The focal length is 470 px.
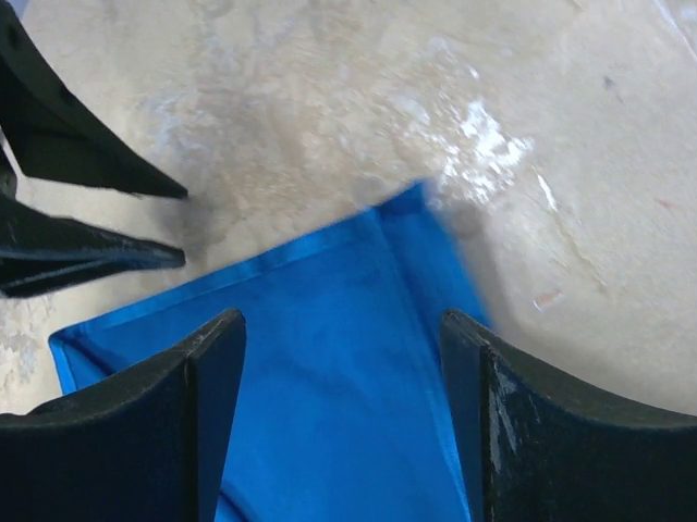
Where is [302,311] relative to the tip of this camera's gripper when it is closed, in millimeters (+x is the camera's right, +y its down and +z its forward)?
(-18, 5, 60)

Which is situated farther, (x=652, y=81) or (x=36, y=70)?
(x=36, y=70)

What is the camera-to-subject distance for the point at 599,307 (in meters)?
0.150

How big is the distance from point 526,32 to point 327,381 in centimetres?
15.4

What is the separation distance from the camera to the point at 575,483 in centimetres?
6.2

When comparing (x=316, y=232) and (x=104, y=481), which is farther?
(x=316, y=232)

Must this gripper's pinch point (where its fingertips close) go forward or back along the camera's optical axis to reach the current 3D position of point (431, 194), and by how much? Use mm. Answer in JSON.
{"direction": "forward", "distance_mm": 34}

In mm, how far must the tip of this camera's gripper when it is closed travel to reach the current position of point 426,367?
48

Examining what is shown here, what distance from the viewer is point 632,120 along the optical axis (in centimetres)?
14.9

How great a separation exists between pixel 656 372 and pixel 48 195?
0.378 metres

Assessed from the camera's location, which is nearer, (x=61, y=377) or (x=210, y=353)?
(x=210, y=353)

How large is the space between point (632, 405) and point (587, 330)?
0.276 feet

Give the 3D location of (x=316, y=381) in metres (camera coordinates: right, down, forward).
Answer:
(-0.014, 0.052, 0.203)

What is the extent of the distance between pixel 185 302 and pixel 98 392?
174 millimetres

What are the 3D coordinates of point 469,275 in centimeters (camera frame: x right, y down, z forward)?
(4.4, 0.5, 17.3)

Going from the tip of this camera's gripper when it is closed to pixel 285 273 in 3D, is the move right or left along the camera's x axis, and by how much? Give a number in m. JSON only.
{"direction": "left", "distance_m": 0.026}

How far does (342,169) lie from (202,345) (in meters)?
0.118

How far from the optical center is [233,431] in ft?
0.739

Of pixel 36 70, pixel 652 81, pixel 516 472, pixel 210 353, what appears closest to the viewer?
pixel 516 472

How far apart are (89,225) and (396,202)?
128 mm

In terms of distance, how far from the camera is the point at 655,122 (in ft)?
0.478

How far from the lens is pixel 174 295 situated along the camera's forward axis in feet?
0.834

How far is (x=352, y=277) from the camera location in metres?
0.197

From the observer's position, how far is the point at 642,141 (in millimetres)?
147

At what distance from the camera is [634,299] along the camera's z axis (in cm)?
14.5

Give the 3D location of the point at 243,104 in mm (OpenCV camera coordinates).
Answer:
(-53, -79, 240)

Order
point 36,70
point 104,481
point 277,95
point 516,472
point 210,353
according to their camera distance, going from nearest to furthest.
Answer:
point 104,481 < point 516,472 < point 210,353 < point 36,70 < point 277,95
